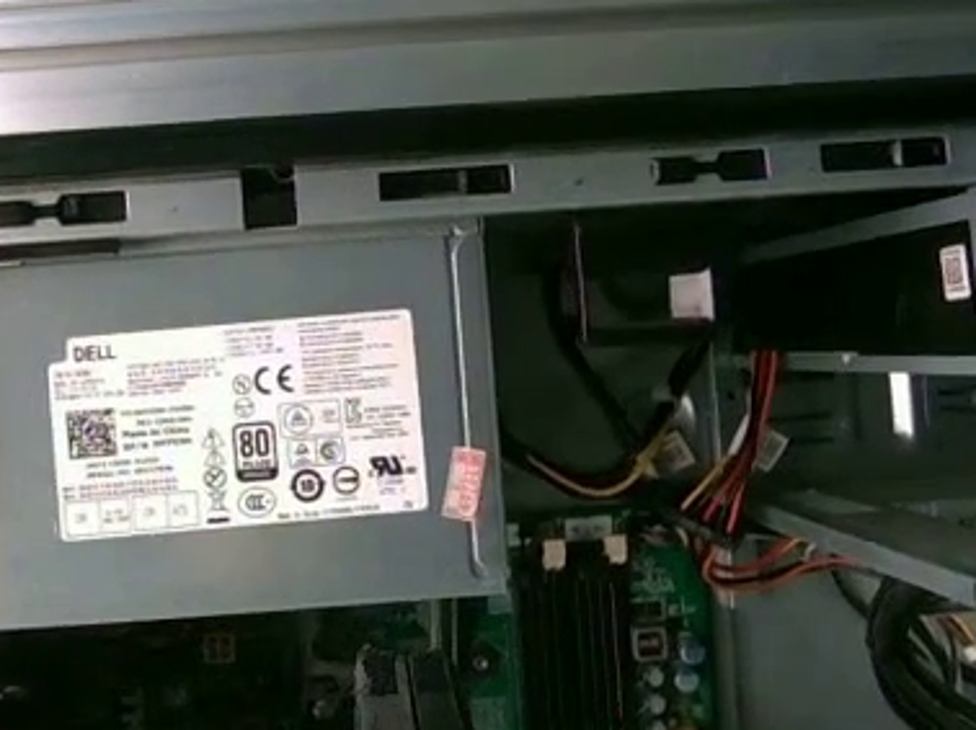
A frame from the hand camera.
Width across the white label at x=272, y=421, please.
(A) 0.9 inches
(B) 1.6 inches
-> (B)
The white label at x=272, y=421 length?
(A) 3.0 inches
(B) 2.1 inches
-> (A)
Range to the small pink sticker at x=460, y=501?
(A) 8.4 inches
(B) 5.2 inches
(C) 3.2 inches
-> (A)
